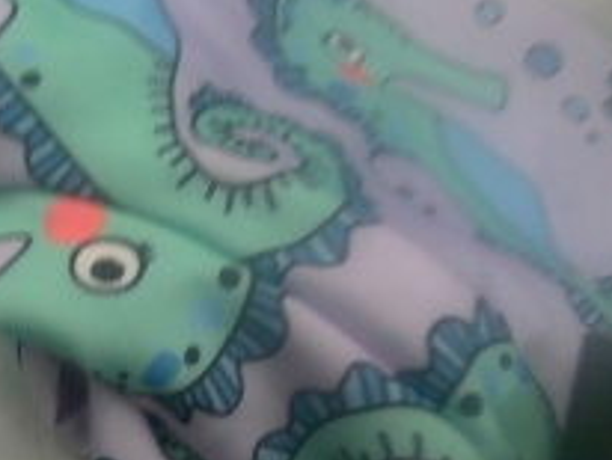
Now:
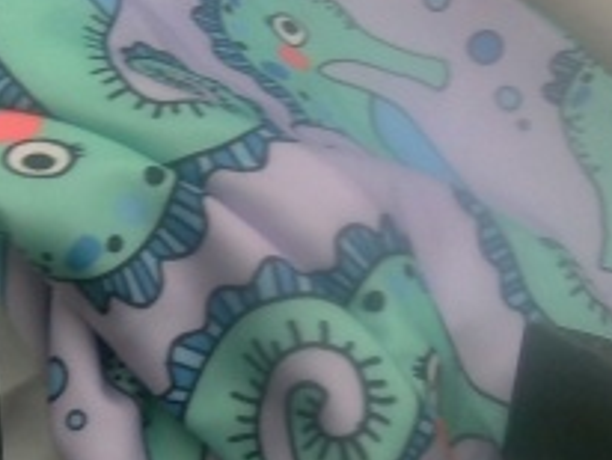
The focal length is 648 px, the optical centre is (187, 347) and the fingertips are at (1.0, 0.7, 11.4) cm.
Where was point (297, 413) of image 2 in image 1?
out of view
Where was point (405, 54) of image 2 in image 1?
[464, 72]
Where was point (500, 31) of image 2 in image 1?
[558, 42]
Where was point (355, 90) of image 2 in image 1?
[421, 108]
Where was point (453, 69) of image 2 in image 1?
[514, 85]
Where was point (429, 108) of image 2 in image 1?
[496, 125]
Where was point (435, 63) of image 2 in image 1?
[495, 80]
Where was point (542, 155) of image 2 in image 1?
[610, 171]
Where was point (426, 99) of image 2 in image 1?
[491, 116]
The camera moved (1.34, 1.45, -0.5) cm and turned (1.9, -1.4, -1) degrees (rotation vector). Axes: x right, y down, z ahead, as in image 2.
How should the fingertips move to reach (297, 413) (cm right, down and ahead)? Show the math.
Match in image 1: out of view, so can't triangulate
Depth by eye ≈ 7.2 cm
Right of the camera = (x − centre x) × depth ÷ focal length = (297 − 187) × 7.2 ÷ 648 = 1.2 cm
Down from the camera = (y − centre y) × depth ÷ focal length = (413 − 347) × 7.2 ÷ 648 = 0.7 cm
Offset = (right, down, depth) − fingertips = (1.2, 0.7, 7.2) − (1.0, 0.7, 11.4) = (0.2, 0.0, -4.2) cm
Between the fingers? maybe
